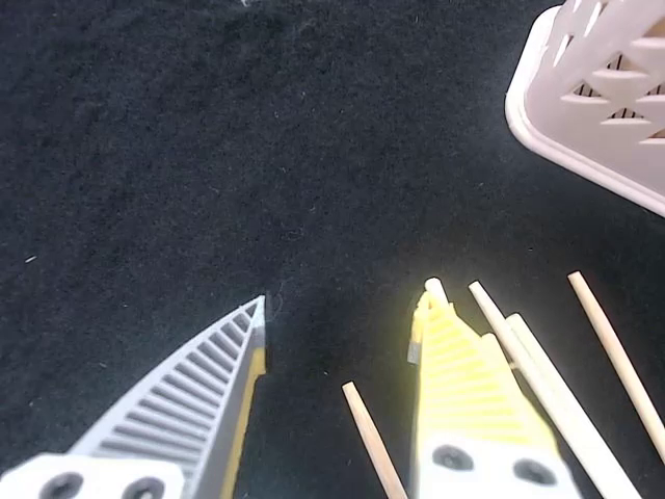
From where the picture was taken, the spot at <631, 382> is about 16.9 centimeters away.
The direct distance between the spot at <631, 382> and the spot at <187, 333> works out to 15.6 centimeters.
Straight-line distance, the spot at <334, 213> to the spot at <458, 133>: 6.1 centimeters.
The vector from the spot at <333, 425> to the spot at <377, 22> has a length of 15.5 centimeters.
